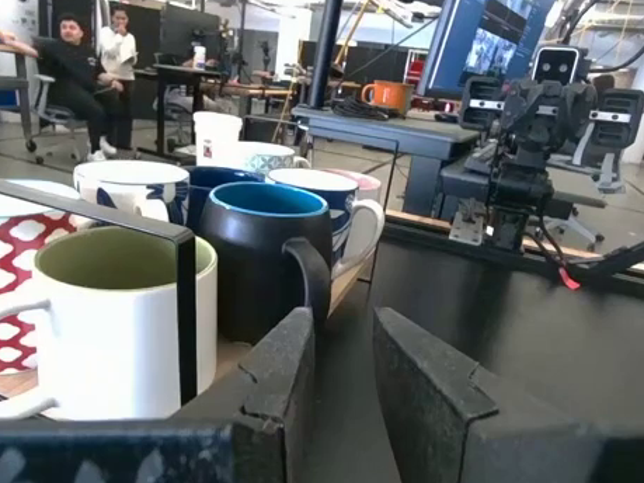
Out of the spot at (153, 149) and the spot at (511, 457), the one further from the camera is the spot at (153, 149).
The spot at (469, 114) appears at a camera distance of 57 centimetres.
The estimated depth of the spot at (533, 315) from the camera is 54 centimetres.
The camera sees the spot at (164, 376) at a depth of 24 centimetres.
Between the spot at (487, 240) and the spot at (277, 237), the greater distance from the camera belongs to the spot at (487, 240).
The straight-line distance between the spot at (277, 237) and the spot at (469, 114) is 38 centimetres.
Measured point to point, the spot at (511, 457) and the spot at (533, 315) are 54 centimetres apart.
